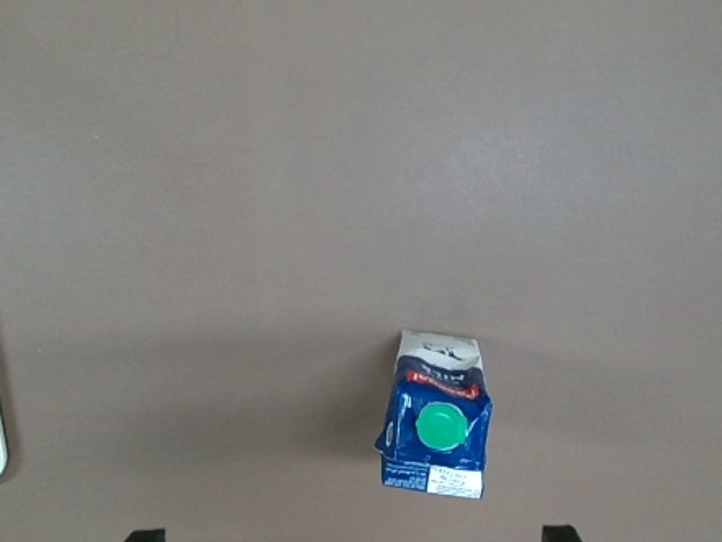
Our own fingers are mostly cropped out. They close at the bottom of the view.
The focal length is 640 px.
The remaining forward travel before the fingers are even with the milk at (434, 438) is 26.3 centimetres.
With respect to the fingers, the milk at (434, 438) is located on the right.
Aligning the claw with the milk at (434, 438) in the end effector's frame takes 3.9 centimetres to the right and 6.0 centimetres down.
